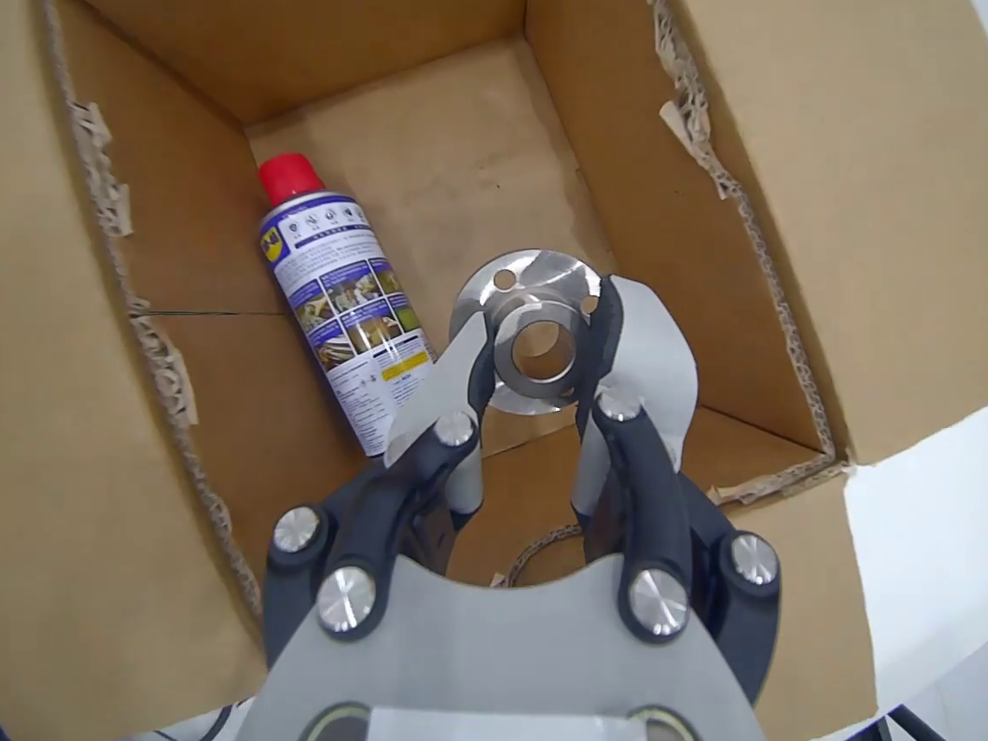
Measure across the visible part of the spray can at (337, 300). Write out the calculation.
Real size ≈ 6.1 cm
Edges: (297, 321), (393, 272)
Apparent size = sqrt((393 - 297)^2 + (321 - 272)^2) = 108 px
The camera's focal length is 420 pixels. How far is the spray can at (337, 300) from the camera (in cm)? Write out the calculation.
Distance = focal length * real size / apparent size = 420 * 6.1 / 108 = 23.7 cm
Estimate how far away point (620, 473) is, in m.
0.078
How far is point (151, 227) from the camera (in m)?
0.165
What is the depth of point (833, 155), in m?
0.148
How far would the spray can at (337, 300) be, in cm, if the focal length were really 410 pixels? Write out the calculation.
Distance = focal length * real size / apparent size = 410 * 6.1 / 108 = 23.2 cm
